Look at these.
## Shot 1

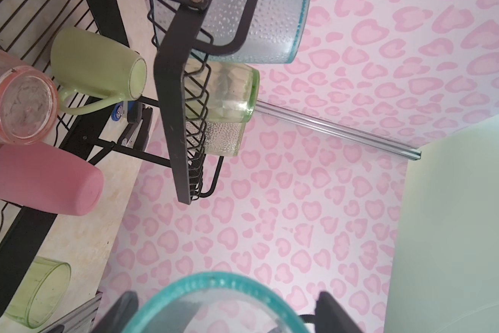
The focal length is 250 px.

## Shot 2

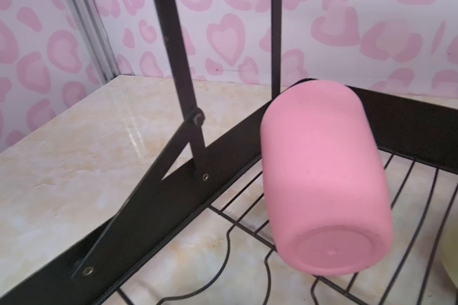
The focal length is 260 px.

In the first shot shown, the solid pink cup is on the left.
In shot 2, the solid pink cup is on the right.
